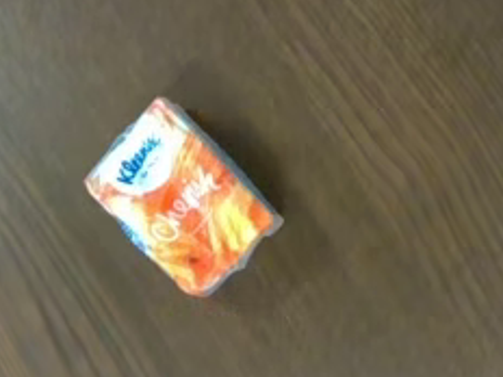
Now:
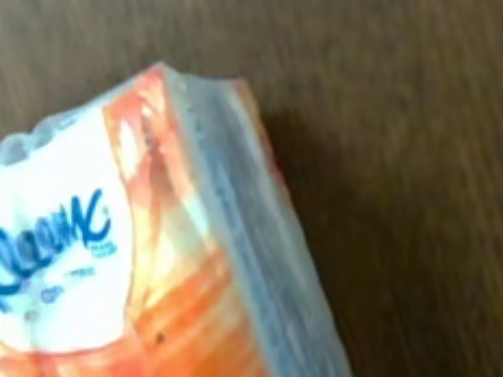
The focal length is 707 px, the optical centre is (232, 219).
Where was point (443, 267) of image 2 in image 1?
[256, 147]
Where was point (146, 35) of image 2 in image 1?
[147, 105]
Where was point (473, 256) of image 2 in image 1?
[263, 141]
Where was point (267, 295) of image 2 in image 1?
[208, 150]
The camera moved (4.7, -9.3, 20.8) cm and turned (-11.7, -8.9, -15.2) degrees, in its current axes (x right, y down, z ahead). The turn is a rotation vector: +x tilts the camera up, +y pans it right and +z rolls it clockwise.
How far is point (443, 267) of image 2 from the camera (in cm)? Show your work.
Same point in image 1: (256, 147)
Lens distortion: small
Corrected for the turn = (256, 147) rotated by (11.7, 8.9, 15.2) degrees = (409, 19)
Shift in y = 19 - 267 = -248 px
Pixels from centre = 19 - 219 = -200 px
Depth = (focal length · move down - pixels from centre · move ahead) / shift = (707 · (-9.3) - (-200) · 20.8) / (-248) = (-6575.1 - (-4160)) / (-248) = -2415.1 / (-248) = 9.7 cm
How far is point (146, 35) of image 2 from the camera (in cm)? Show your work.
Same point in image 1: (147, 105)
Lens distortion: small
Corrected for the turn = (147, 105) rotated by (11.7, 8.9, 15.2) degrees = (309, -53)
Shift in x = 309 - 146 = 163 px
Pixels from centre = 309 - 232 = 77 px
Depth = (focal length · move right - pixels from centre · move ahead) / shift = (707 · 4.7 - 77 · 20.8) / 163 = (3322.9 - 1601.6) / 163 = 1721.3 / 163 = 10.6 cm
